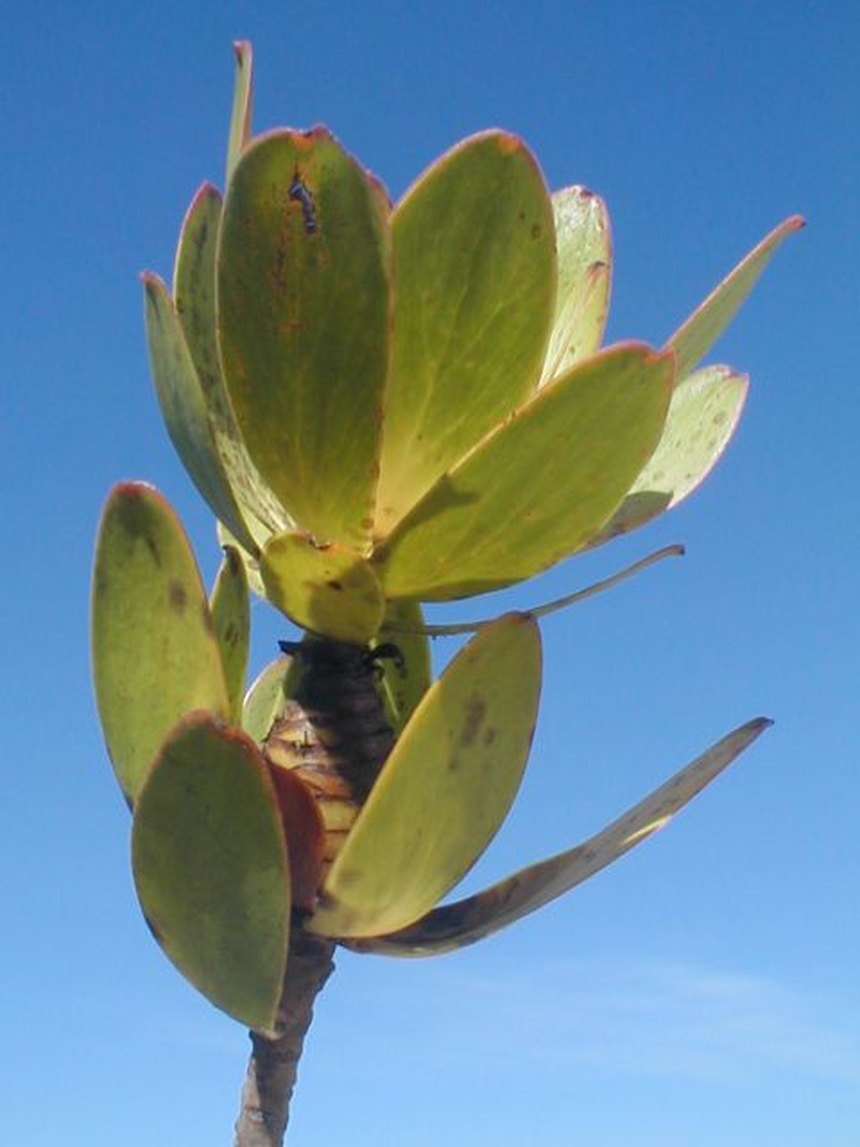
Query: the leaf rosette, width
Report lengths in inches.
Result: Probably around 6 in.
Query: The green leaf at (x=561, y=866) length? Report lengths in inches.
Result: I'd say 4 in.
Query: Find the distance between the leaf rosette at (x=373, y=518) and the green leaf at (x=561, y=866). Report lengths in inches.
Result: Looks like 4 in.
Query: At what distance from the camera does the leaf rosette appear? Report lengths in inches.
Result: About 21 in from the camera.
